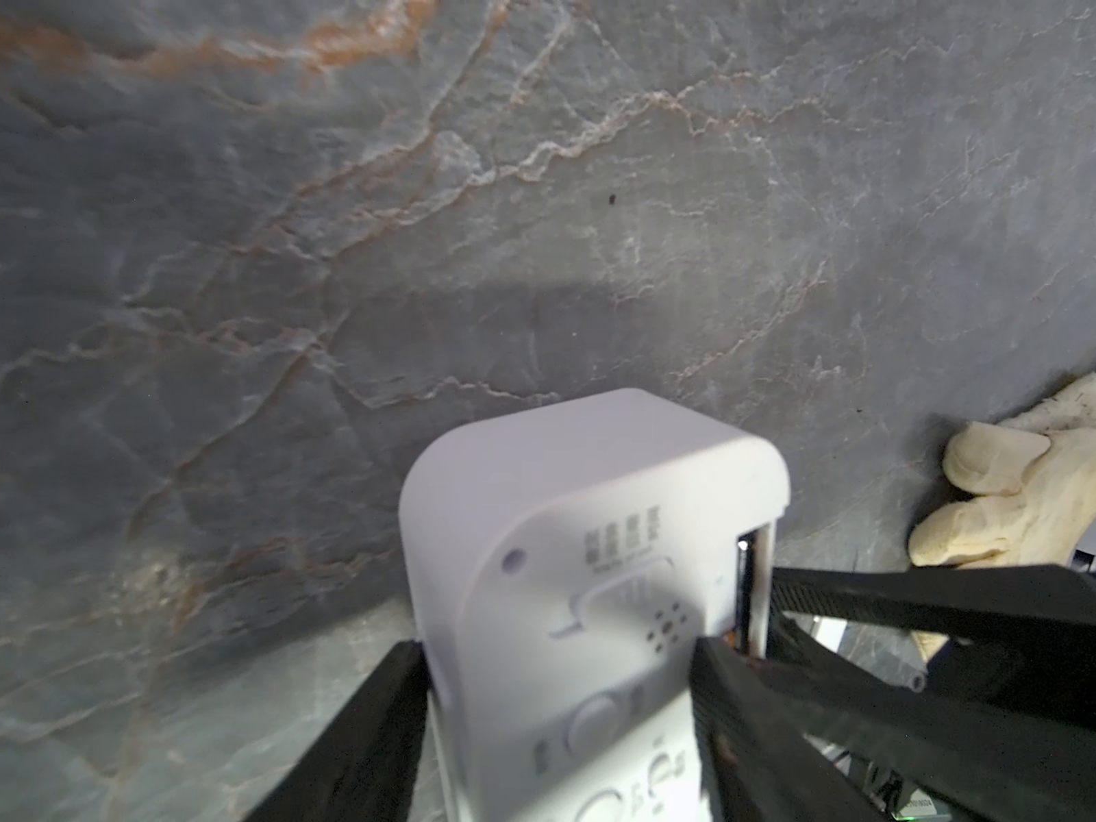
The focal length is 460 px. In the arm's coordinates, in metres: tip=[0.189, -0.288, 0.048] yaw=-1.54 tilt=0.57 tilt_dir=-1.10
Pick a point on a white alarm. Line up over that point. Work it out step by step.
White alarm: pixel (581, 512)
Spot straight below the gripper: (547, 667)
Error right in the picture ≈ -0.004 m
Error up in the picture ≈ 0.039 m
Picture right, in the arm's axes = (cos(yaw), sin(yaw)) = (cos(-1.54), sin(-1.54)) = (0.031, -1.000)
Picture up, in the arm's axes = (-sin(yaw), cos(yaw)) = (1.000, 0.031)
Move = error right × picture right + error up × picture up = -0.004 × (0.031, -1.000) + 0.039 × (1.000, 0.031) = (0.039, 0.005) m
Goal = tip + move = (0.189, -0.288) + (0.039, 0.005) = (0.228, -0.283) m
Length of the move = √(0.039² + 0.005²) = 0.039 m
Lined up already (within 0.02 m)? 0.039 ≥ 0.02, so no
